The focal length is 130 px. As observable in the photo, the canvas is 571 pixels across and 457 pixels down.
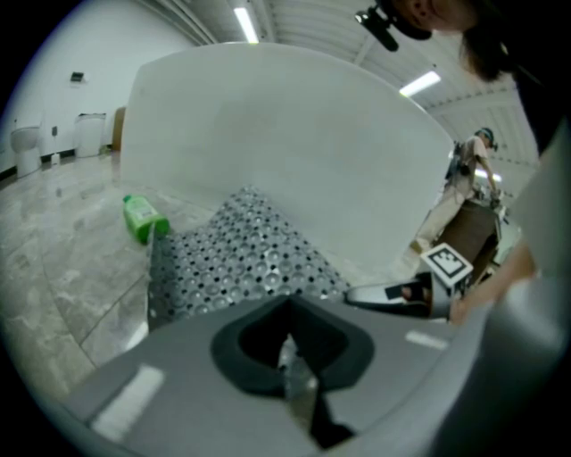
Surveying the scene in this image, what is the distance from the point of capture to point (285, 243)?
0.777ft

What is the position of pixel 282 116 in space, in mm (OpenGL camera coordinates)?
(-13, 295, -288)

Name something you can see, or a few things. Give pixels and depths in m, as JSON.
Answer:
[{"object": "mat", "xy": [240, 255], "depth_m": 0.226}]

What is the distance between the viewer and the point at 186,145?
329 mm

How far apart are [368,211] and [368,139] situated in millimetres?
206

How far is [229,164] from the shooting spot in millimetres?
352

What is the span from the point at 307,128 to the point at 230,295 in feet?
1.33

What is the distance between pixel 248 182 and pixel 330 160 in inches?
9.36

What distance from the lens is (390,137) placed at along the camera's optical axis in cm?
27.7

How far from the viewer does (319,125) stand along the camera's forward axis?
0.954 feet

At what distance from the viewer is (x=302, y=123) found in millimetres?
293

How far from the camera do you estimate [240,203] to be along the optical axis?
29.5 cm

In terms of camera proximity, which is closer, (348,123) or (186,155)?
(348,123)

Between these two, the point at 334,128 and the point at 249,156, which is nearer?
the point at 334,128

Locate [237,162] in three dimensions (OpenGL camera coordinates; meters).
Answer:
(-0.142, 0.192, -0.349)

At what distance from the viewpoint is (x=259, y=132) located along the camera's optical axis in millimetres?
310

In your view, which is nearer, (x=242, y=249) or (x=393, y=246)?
(x=242, y=249)

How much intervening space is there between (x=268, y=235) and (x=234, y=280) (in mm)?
98
